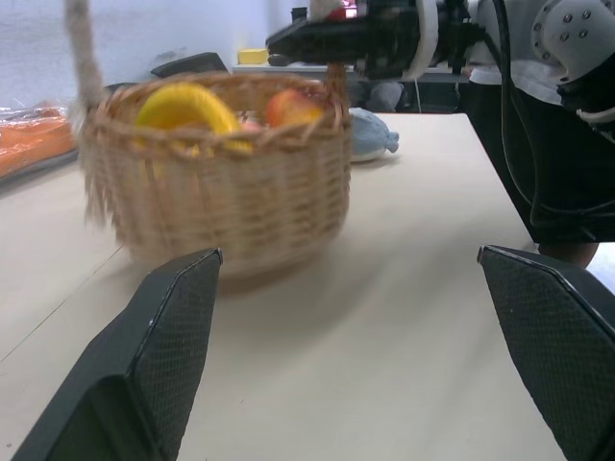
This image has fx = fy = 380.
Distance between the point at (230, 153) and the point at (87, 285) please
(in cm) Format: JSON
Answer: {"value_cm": 19.8}
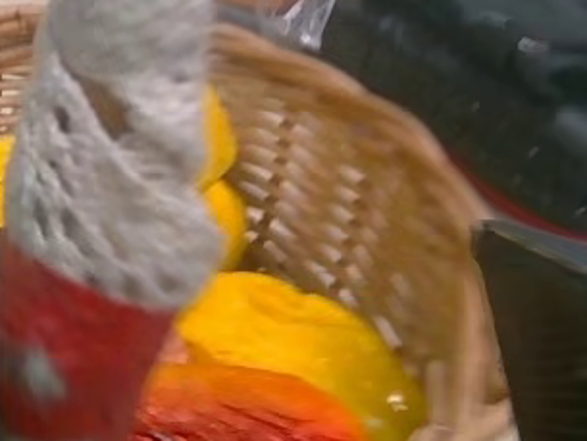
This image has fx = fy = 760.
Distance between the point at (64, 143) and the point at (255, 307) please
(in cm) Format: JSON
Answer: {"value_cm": 15.3}
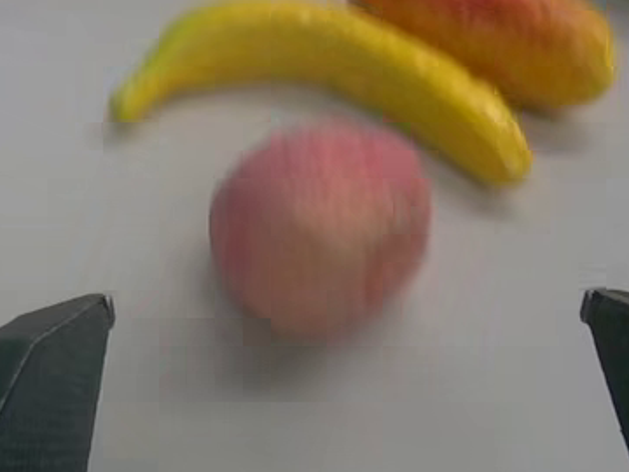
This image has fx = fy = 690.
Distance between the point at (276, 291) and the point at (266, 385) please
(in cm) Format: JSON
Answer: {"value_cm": 2.5}
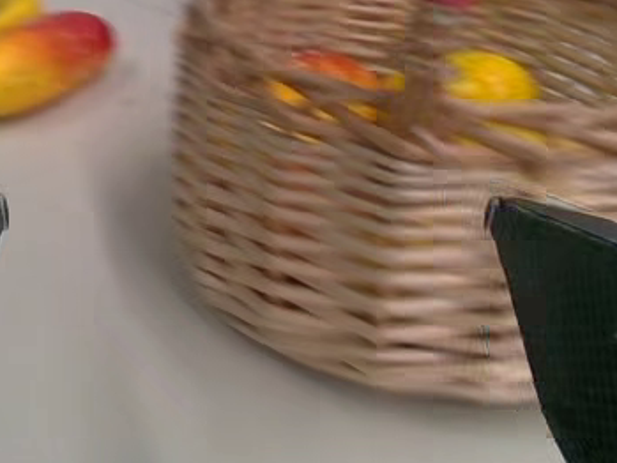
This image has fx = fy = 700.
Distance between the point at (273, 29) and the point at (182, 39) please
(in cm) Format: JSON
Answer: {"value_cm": 11.0}
